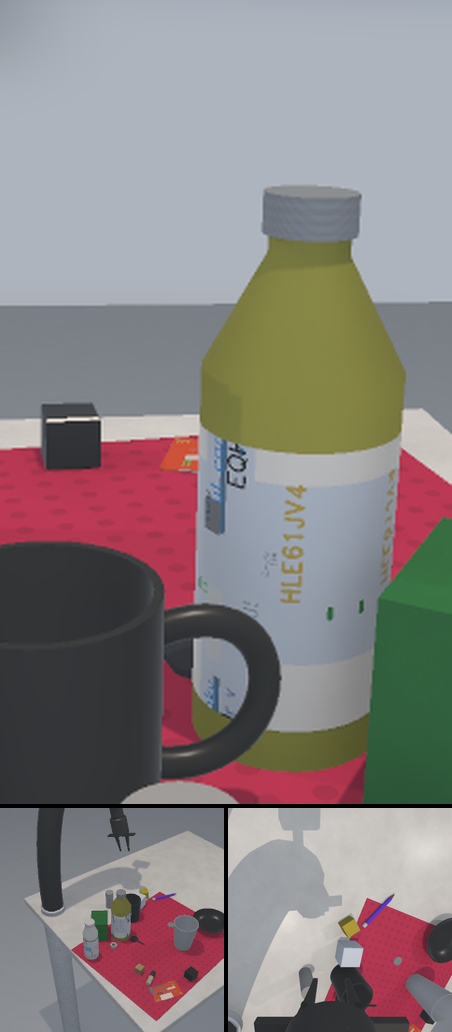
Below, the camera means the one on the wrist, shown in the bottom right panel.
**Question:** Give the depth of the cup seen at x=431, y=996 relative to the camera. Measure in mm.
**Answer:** Roughly 385 millimetres

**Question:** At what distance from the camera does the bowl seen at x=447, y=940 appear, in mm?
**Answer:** Roughly 465 millimetres

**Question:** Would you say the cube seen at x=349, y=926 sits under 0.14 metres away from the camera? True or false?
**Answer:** False

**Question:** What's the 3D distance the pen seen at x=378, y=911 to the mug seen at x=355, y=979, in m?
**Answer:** Roughly 0.154 metres

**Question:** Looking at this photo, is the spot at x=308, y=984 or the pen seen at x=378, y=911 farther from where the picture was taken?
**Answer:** The pen seen at x=378, y=911

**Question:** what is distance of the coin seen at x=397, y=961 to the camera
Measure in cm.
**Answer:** Roughly 43.3 centimetres

